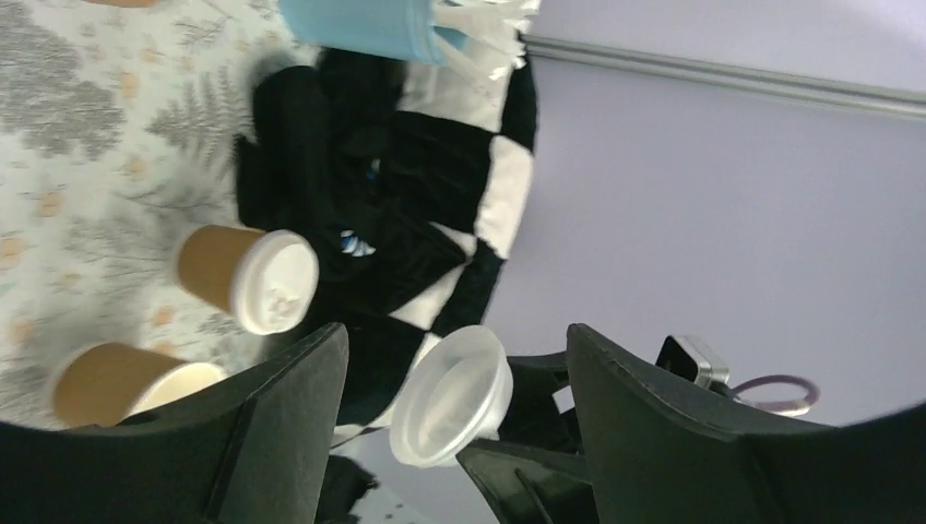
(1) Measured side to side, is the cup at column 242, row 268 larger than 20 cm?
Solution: no
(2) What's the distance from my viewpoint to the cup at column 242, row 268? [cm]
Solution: 36.1 cm
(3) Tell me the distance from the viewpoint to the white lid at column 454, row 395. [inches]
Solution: 11.0 in
